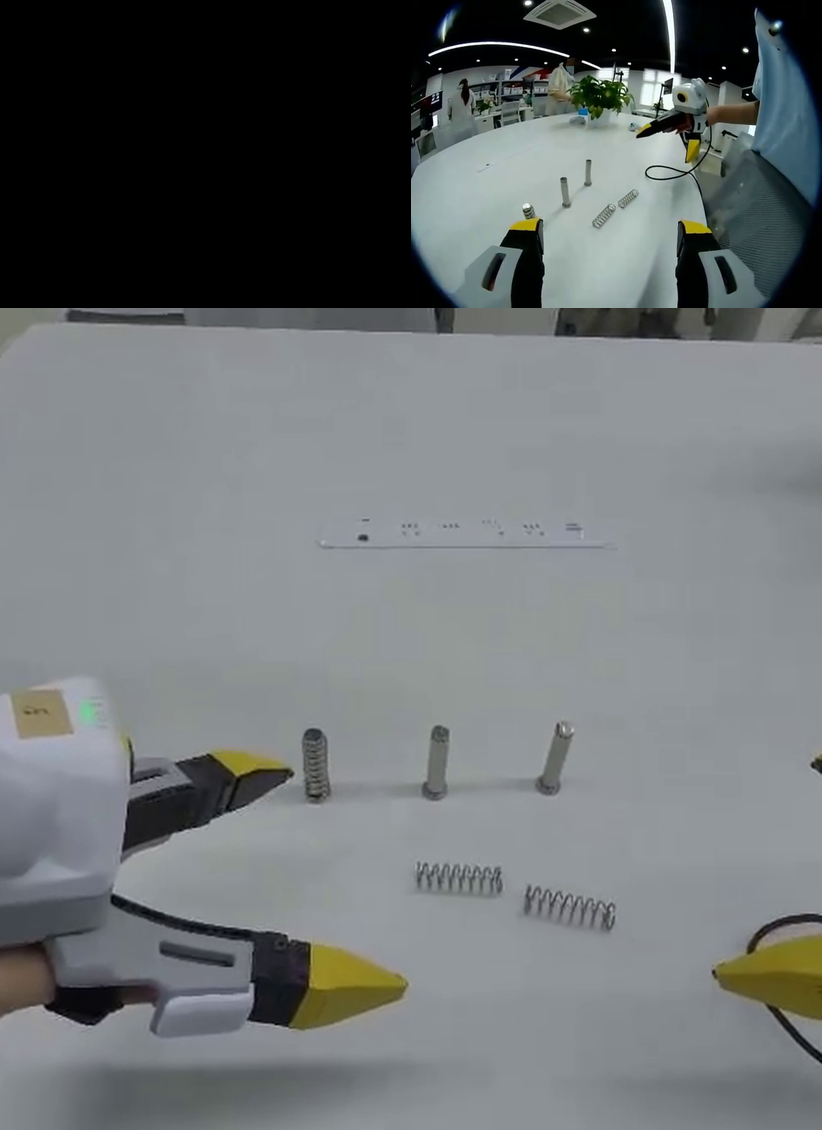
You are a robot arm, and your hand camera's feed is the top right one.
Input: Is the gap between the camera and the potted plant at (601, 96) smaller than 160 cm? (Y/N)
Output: Y
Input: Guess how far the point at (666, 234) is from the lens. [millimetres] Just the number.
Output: 182
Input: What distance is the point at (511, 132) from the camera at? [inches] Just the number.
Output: 23.9
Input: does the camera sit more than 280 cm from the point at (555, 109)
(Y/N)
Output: N
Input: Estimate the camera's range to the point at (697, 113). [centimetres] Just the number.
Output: 24.4
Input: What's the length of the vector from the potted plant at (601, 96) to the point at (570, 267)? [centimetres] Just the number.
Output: 75.2
